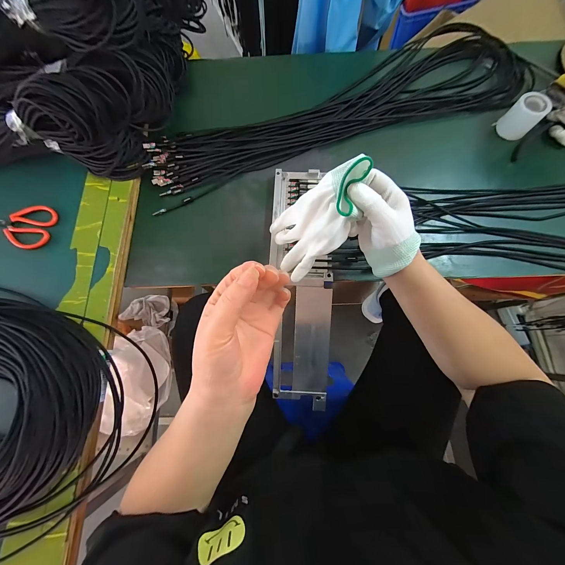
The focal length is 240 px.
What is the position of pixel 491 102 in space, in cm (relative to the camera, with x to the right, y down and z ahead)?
(40.8, -35.2, 47.7)

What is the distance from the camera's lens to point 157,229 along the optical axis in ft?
1.384

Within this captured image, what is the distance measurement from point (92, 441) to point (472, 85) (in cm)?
89.6

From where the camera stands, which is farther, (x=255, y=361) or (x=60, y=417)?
(x=60, y=417)

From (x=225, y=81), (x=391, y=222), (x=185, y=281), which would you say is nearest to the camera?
(x=391, y=222)

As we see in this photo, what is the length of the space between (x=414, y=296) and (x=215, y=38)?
222.0 cm

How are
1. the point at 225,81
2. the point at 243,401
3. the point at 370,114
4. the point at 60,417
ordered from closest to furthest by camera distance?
the point at 243,401 → the point at 60,417 → the point at 370,114 → the point at 225,81

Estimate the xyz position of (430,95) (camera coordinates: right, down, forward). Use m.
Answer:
(0.293, -0.370, 0.483)

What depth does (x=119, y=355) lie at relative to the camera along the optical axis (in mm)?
519

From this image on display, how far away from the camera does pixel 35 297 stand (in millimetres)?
376

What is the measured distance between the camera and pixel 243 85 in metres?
0.582

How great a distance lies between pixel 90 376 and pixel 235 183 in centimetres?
36.9

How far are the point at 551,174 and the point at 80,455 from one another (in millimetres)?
853

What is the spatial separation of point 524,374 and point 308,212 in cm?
31.6

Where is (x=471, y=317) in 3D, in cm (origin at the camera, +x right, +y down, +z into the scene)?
(22.8, 4.3, 29.5)

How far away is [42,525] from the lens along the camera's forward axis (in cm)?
30.0

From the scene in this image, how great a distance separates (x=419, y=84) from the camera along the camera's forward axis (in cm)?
48.3

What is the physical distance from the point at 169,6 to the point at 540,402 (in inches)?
35.55

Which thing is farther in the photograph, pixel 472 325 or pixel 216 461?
pixel 472 325

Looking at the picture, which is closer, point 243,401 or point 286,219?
point 243,401

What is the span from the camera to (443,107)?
46.9 centimetres

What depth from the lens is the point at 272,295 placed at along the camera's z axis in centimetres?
24.4

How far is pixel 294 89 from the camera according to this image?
0.601 m
